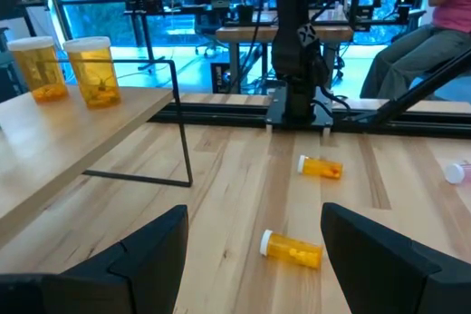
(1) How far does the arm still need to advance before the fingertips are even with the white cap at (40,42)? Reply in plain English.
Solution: The approach-axis offset between the TCP and the white cap at (40,42) is 9.8 inches.
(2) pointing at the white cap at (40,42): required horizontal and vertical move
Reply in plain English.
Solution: The sideways and vertical offset from the gripper's axis to the white cap at (40,42) is 8.6 inches left and 2.9 inches up.
